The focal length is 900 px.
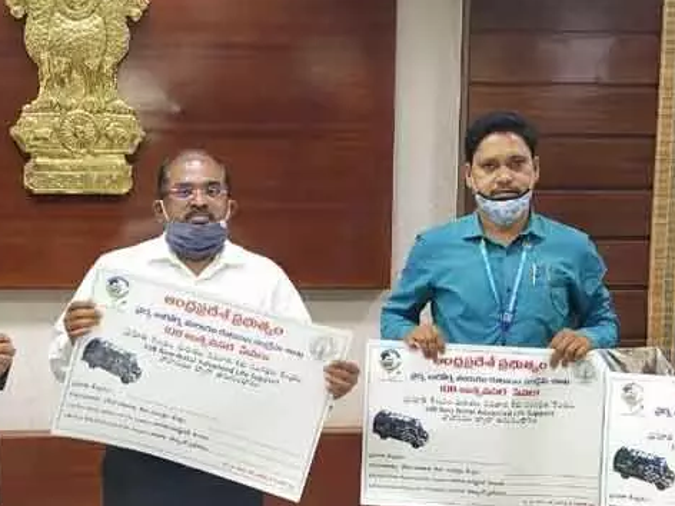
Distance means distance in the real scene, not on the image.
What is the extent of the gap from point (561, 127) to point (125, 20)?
1.53 metres

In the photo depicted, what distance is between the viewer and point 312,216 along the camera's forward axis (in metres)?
3.18

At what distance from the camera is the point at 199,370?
192 centimetres

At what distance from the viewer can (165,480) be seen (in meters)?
2.01

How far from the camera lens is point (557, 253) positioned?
2.16 m

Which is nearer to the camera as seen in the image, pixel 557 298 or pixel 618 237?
pixel 557 298

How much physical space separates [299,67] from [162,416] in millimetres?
1585

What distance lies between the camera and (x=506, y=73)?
3.19m

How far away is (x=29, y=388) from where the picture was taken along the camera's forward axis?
10.1 ft

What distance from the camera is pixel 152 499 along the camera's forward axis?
201 centimetres

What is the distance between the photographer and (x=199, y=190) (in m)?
2.06

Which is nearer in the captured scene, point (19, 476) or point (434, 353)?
point (434, 353)

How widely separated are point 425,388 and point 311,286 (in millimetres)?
1243

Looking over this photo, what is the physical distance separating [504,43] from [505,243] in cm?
124

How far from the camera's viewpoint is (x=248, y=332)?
1.93 meters

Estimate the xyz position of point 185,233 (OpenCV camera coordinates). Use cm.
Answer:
(-35, -4, 207)

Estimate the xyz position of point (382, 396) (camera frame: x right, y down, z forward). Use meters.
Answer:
(0.10, 0.32, 2.01)

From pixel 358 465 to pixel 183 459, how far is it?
1.40 m

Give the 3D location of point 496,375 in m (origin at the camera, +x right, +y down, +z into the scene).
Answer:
(0.34, 0.27, 2.02)

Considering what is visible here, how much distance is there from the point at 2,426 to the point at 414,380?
1.75m

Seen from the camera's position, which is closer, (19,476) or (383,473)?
(383,473)
